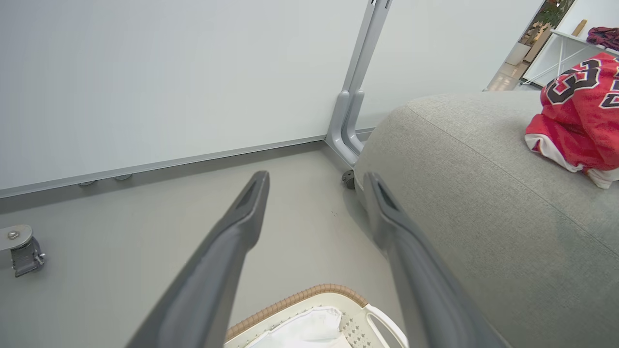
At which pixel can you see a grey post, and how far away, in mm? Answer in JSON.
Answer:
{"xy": [353, 96], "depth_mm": 753}

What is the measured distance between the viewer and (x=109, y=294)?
1.285 feet

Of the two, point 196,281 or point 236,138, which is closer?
point 196,281

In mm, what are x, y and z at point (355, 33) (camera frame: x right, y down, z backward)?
(117, -345, -613)

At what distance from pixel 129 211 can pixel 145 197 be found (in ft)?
0.15

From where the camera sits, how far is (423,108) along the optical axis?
478mm

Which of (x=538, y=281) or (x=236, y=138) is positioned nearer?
(x=538, y=281)

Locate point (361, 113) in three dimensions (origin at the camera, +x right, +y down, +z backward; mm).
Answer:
(185, -186, -846)

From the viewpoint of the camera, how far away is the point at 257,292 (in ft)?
1.48

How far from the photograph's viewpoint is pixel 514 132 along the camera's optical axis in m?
0.41

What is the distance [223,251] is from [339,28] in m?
0.63

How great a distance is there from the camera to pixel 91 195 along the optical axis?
519 mm

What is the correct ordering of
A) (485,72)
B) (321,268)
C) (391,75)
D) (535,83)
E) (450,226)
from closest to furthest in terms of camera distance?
(450,226) → (321,268) → (391,75) → (485,72) → (535,83)

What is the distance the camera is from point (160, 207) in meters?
0.54

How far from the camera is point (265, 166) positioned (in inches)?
28.37

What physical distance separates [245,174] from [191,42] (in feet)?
1.17

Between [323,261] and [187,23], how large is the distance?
54.3 cm

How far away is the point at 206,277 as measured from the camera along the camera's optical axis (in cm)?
6.2
